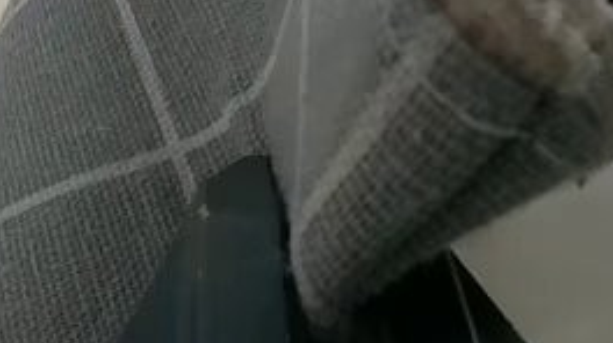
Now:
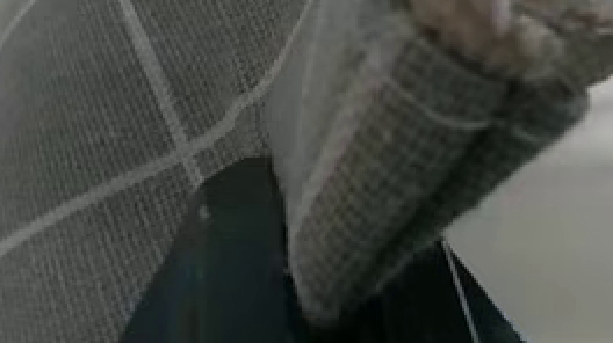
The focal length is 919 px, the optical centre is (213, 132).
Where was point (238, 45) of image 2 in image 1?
moved
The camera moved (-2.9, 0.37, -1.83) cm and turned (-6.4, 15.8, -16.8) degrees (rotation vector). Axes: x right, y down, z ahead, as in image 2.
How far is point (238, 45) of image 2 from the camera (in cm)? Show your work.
In image 1: it moved, so can't triangulate
Depth ≈ 11.3 cm
